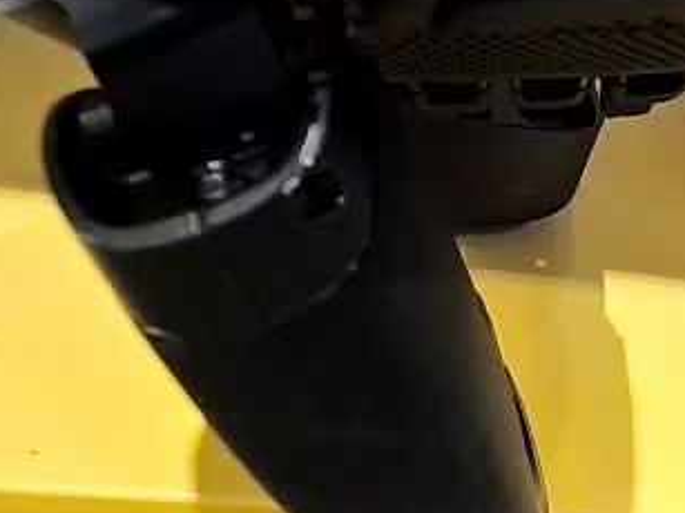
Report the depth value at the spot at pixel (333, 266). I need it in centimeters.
Roughly 5.7 centimeters.

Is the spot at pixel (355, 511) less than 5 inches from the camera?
Yes.

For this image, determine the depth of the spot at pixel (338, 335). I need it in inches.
Roughly 2.3 inches.

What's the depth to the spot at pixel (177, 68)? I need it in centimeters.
Roughly 5.7 centimeters.

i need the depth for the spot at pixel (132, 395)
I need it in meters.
Roughly 0.129 meters.

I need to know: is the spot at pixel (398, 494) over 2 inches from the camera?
Yes.

